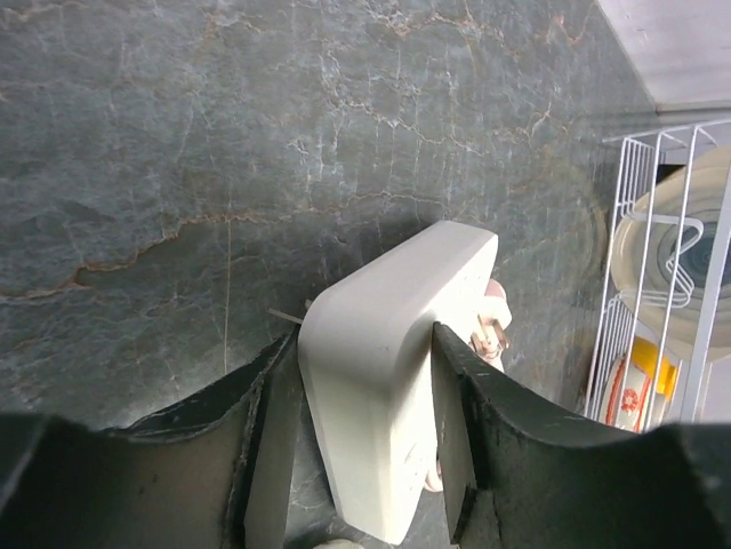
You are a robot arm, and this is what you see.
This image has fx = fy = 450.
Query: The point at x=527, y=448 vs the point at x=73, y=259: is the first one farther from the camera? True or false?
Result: false
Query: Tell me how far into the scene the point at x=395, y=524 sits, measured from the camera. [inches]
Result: ~7.2 in
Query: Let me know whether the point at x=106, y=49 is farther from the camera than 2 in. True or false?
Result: true
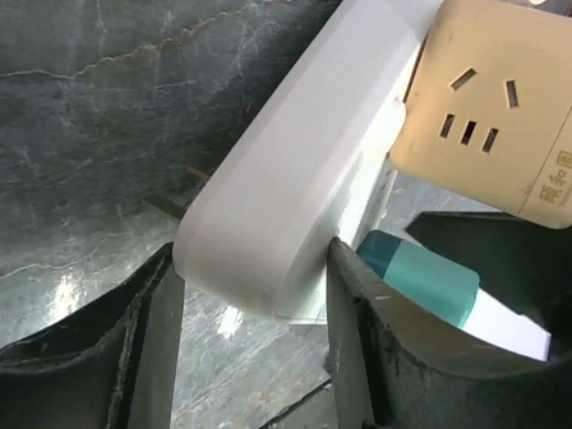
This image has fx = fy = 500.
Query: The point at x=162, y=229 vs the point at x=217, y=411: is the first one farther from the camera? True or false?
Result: false
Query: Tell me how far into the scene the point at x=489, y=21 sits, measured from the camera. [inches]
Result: ~5.4 in
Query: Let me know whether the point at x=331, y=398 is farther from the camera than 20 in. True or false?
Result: false
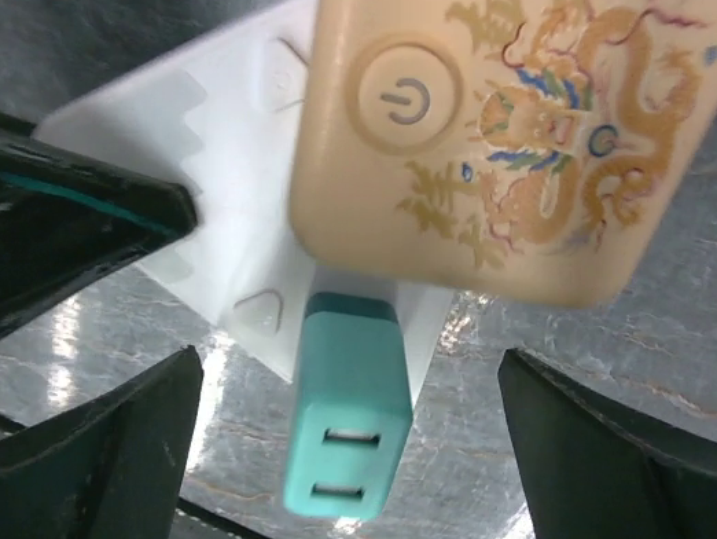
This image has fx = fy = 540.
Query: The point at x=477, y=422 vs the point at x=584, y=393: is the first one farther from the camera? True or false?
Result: true
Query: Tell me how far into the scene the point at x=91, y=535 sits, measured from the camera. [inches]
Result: ~3.5 in
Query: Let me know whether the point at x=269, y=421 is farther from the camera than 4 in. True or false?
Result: true
